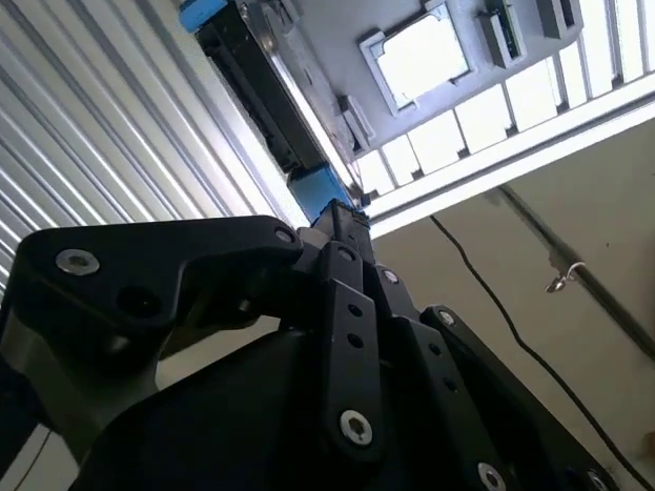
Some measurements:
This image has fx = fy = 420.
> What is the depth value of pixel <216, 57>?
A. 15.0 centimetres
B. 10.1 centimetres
A.
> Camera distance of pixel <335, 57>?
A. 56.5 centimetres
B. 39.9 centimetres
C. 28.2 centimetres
C.
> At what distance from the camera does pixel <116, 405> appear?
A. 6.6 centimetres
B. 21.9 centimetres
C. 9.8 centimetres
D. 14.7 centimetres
A.
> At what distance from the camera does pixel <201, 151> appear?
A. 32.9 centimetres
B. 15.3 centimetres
A.
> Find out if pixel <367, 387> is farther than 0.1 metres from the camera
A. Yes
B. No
B.
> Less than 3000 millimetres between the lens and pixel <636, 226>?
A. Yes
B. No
A.
